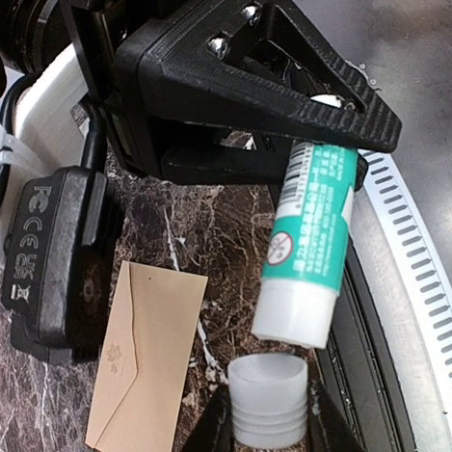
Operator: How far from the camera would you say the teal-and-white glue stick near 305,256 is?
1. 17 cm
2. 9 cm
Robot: 2.
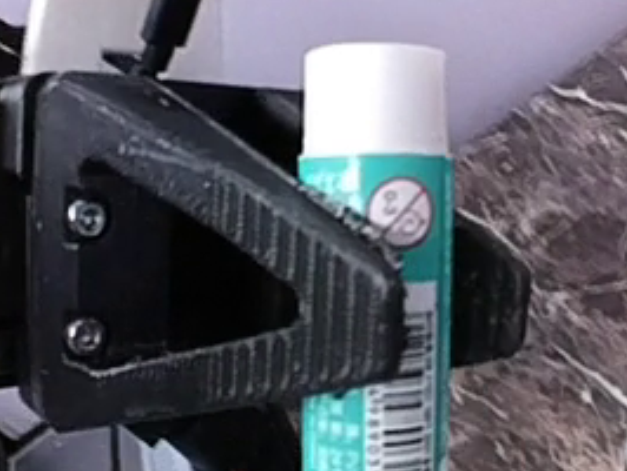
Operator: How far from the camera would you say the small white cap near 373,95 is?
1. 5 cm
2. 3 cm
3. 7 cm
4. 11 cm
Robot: 4.
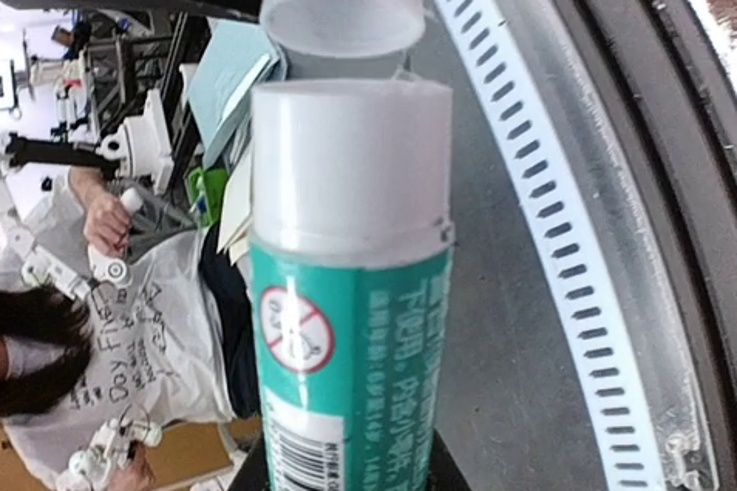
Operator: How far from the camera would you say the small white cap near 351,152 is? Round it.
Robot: 5 cm
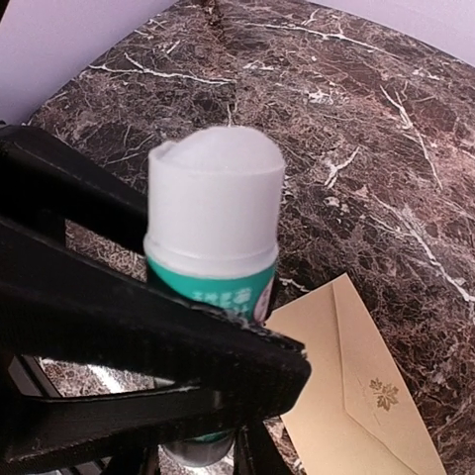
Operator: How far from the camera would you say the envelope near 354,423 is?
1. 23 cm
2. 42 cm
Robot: 1.
